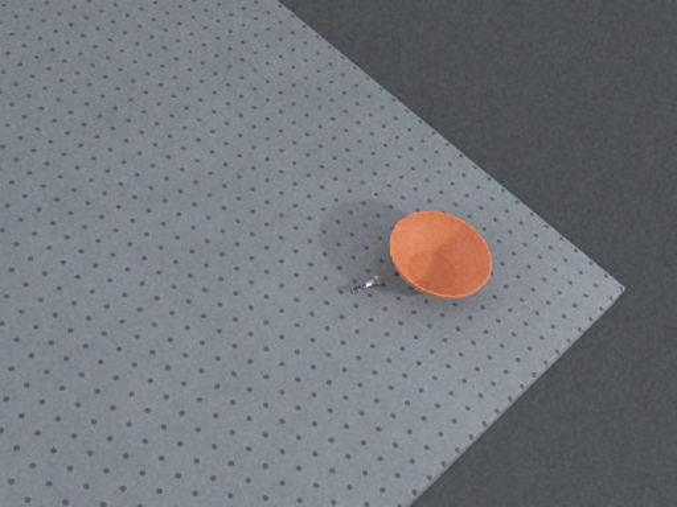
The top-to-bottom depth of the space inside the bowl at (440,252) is 0.03 m.
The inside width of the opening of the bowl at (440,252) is 0.09 m.
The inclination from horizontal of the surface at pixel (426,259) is 0 deg.
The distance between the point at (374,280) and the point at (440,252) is 0.08 m.
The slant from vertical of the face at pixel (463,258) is 49 deg.
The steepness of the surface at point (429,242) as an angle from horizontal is 39 deg.
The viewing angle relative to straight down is 40 deg.
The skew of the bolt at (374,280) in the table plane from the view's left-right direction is 35 deg.
